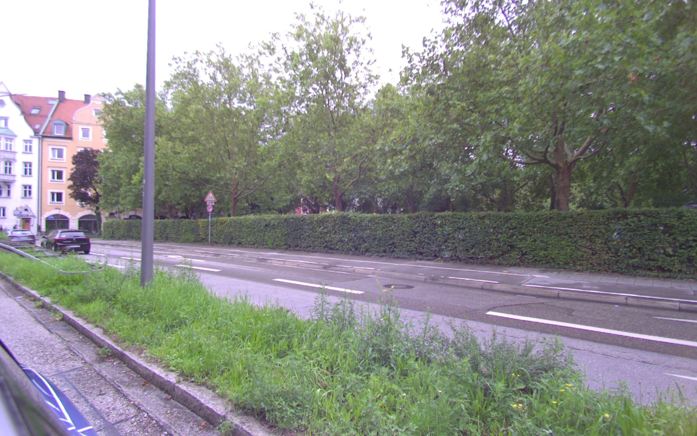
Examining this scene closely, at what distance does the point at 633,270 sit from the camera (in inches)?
402

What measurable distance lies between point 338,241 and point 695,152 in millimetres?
40752

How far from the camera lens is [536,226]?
38.5 feet

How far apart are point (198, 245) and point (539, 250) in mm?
22229

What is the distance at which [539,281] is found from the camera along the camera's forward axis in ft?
31.2

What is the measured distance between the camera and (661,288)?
27.2ft

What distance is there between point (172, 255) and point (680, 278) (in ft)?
68.3

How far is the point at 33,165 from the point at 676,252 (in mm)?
77028

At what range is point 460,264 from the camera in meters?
13.0

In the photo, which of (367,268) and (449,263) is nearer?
(367,268)

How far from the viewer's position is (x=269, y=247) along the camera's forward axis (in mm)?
20618

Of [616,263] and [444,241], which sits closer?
[616,263]

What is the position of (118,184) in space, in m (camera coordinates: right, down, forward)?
(-23.06, -3.20, 35.95)

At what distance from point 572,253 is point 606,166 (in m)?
13.1

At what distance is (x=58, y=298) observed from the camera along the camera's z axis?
20.7 ft

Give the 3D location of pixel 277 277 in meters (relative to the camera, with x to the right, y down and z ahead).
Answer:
(-2.11, 1.73, 10.75)

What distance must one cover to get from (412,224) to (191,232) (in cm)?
1880

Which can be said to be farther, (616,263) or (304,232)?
(304,232)

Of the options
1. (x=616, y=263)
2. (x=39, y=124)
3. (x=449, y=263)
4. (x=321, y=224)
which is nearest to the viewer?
(x=616, y=263)

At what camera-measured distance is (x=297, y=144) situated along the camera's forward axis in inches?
908

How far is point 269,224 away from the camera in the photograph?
2048cm

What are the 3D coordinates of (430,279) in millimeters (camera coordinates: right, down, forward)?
(2324, 1691, 10275)

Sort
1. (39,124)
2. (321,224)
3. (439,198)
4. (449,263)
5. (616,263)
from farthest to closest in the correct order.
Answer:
(39,124) → (439,198) → (321,224) → (449,263) → (616,263)
